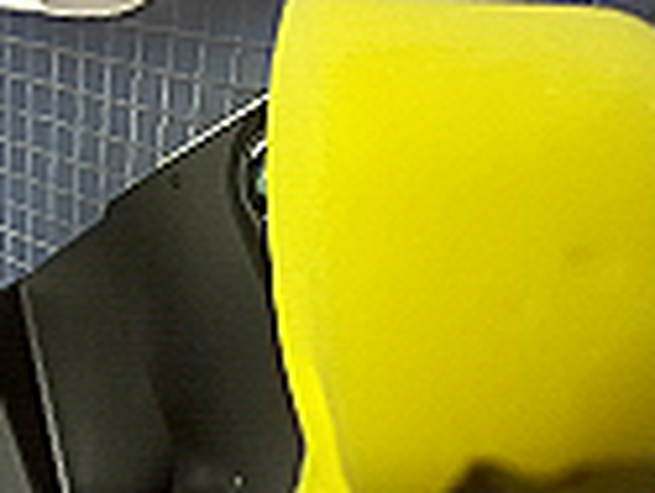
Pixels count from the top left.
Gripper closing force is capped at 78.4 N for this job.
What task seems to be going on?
Unclear; perhaps handling a yellow object
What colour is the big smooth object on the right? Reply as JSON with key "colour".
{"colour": "yellow"}
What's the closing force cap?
78.4 N
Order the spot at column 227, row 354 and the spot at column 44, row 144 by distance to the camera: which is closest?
the spot at column 227, row 354
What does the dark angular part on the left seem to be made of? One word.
Plastic
